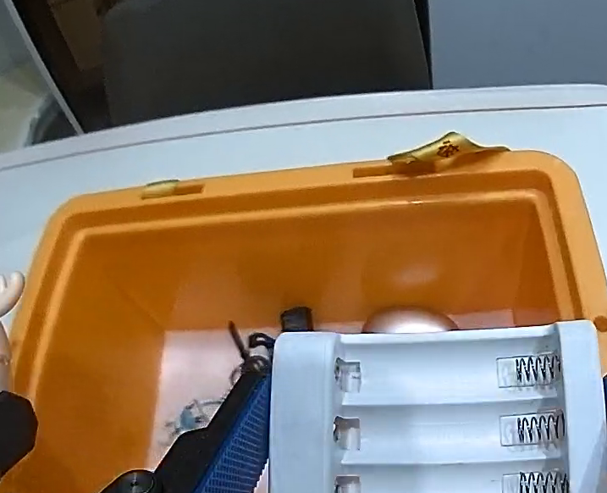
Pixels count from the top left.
(1) For the log: distance between the surface at <184, 121> and the surface at <24, 69>?
Solution: ~1.187 m
(2) Please compute the straight-line distance between the surface at <512, 427> and the surface at <326, 247>.
Solution: ~0.198 m
(3) What depth does the camera see the surface at <512, 427> at?
Solution: ~0.093 m
